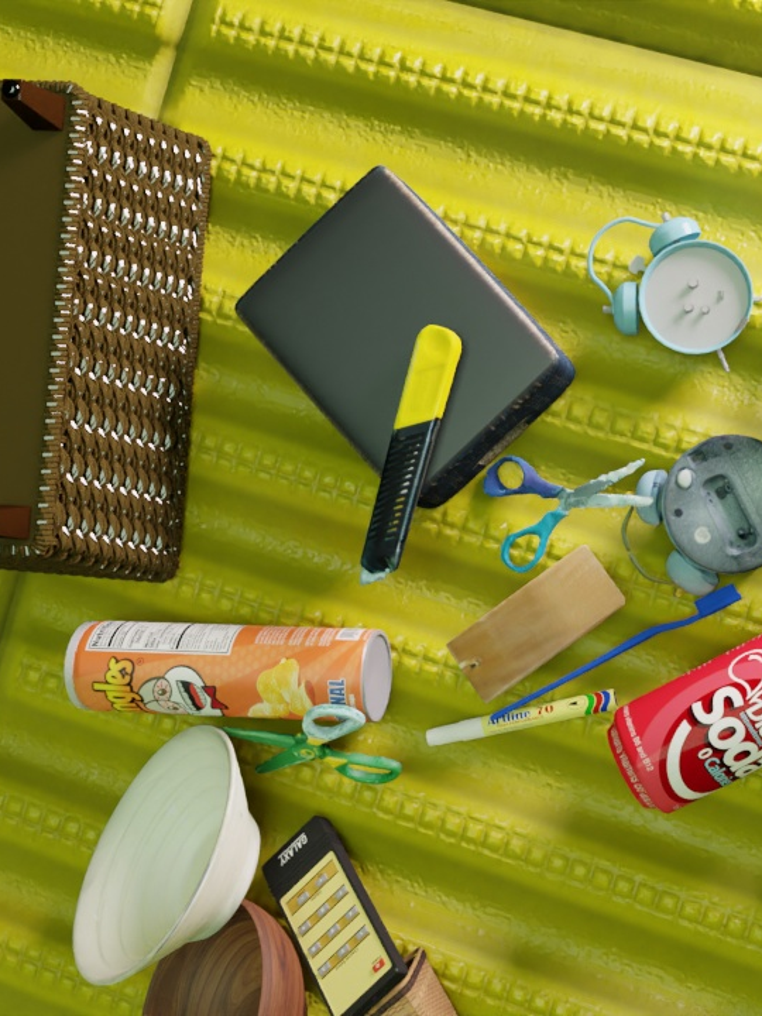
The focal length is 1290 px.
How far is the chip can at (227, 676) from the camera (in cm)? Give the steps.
Edges: (65, 664), (392, 676)
Physical size across the line of sight ≈ 22.4 cm
Size in pixels = √((392 − 65)² + (676 − 664)²) = 327 px
Distance = focal length × physical size ÷ size in pixels = 1290 × 22.4 ÷ 327 = 88.4 cm
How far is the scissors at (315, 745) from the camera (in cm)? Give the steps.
Edges: (226, 727), (401, 769)
Physical size across the line of sight ≈ 12.1 cm
Size in pixels = √((401 − 226)² + (769 − 727)²) = 180 px
Distance = focal length × physical size ÷ size in pixels = 1290 × 12.1 ÷ 180 = 86.7 cm
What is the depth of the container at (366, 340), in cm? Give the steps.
Edges: (302, 234), (504, 449)
Physical size across the line of sight ≈ 19.7 cm
Size in pixels = √((504 − 302)² + (449 − 234)²) = 295 px
Distance = focal length × physical size ÷ size in pixels = 1290 × 19.7 ÷ 295 = 86.1 cm
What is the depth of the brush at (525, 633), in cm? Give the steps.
Edges: (464, 676), (608, 572)
Physical size across the line of sight ≈ 11.8 cm
Size in pixels = √((608 − 464)² + (676 − 572)²) = 178 px
Distance = focal length × physical size ÷ size in pixels = 1290 × 11.8 ÷ 178 = 85.5 cm
